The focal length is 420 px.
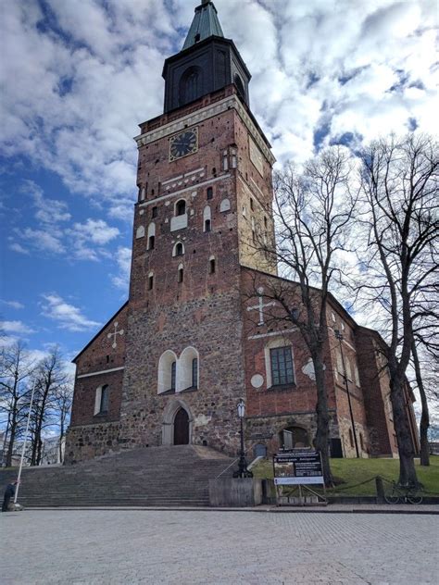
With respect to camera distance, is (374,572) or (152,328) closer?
(374,572)

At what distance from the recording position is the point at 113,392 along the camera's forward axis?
93.4ft

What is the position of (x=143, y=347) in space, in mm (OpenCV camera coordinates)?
(-5099, 3677, 28328)

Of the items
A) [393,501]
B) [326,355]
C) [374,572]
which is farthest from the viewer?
[326,355]

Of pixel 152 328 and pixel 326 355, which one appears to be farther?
pixel 152 328

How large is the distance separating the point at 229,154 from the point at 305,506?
23952mm

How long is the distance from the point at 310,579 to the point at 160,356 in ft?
75.3

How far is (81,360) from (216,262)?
1260 cm

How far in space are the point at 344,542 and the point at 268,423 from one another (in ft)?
50.8

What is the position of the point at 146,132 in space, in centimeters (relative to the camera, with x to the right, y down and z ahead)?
(-604, -1328, 3528)

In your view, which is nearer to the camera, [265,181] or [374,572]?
[374,572]

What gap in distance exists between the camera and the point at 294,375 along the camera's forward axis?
22766 millimetres

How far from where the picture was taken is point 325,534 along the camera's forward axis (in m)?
8.11

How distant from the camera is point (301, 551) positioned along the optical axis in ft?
21.2

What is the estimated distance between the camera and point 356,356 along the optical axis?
29.3m

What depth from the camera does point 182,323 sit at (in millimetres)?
27391

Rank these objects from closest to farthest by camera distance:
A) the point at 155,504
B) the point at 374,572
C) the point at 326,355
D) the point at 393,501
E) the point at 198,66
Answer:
the point at 374,572, the point at 393,501, the point at 155,504, the point at 326,355, the point at 198,66

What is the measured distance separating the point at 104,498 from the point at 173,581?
544 inches

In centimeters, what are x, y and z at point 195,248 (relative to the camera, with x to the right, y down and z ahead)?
(-161, -300, 2894)

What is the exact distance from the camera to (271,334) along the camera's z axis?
2417cm

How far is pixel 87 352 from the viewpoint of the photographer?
31.2m

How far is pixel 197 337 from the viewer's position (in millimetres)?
26422

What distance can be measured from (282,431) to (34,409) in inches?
861
